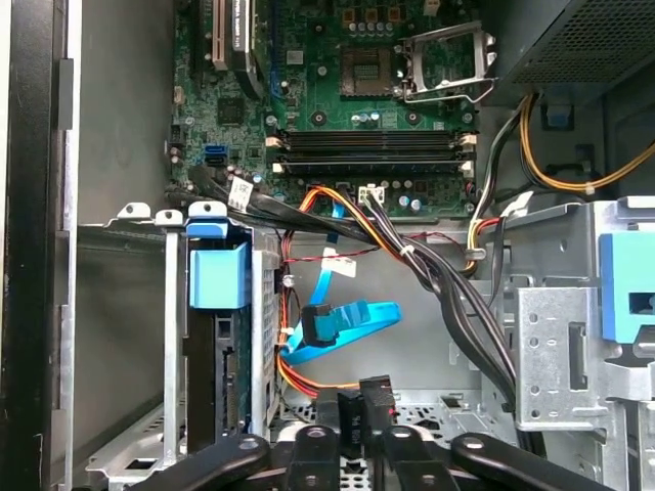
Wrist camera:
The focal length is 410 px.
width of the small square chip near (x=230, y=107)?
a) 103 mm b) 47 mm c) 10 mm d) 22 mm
d)
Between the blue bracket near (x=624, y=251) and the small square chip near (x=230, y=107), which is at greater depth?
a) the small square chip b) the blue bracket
a)
